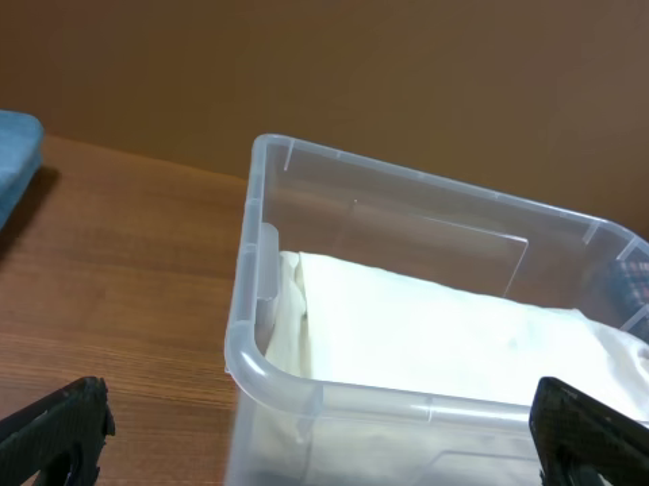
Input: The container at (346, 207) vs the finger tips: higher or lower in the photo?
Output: higher
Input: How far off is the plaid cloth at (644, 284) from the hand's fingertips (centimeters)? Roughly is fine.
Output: 43 centimeters
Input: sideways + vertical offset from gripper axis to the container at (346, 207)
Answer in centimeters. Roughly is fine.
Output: right: 2 centimeters, then down: 7 centimeters
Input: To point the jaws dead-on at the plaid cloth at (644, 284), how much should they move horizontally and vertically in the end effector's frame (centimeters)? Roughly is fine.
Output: right: 30 centimeters, then down: 14 centimeters
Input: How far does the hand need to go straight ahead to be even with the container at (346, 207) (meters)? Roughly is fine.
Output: 0.31 meters
